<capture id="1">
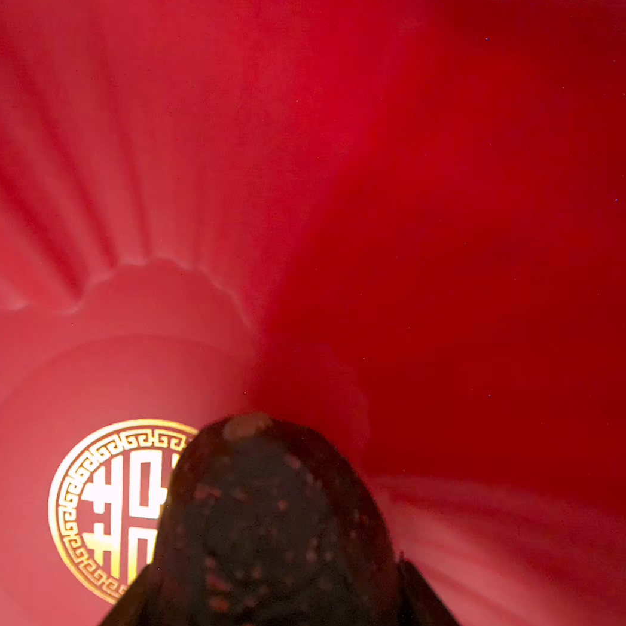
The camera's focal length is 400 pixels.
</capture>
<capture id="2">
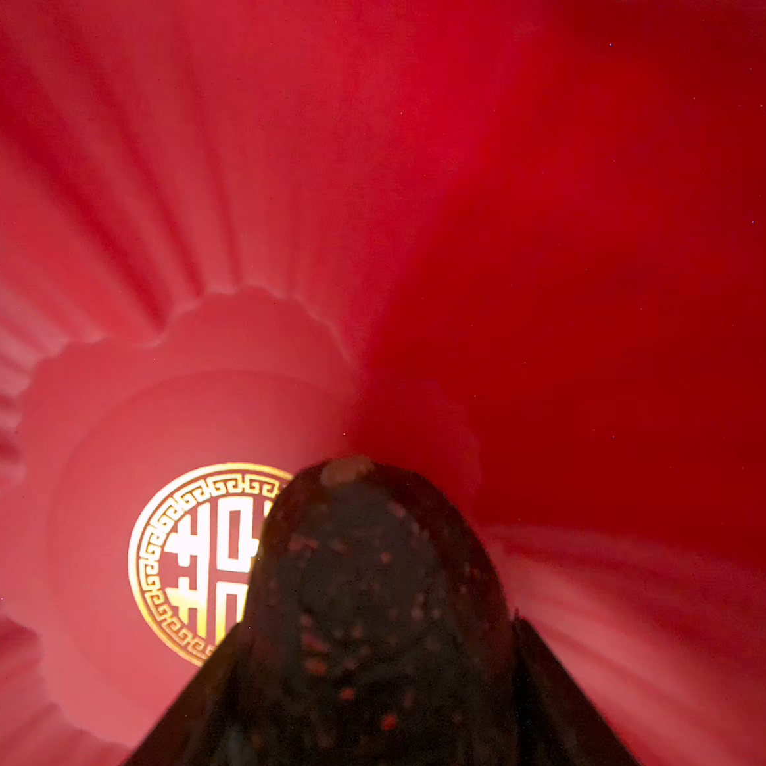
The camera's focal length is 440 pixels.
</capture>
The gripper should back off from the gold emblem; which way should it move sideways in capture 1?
right

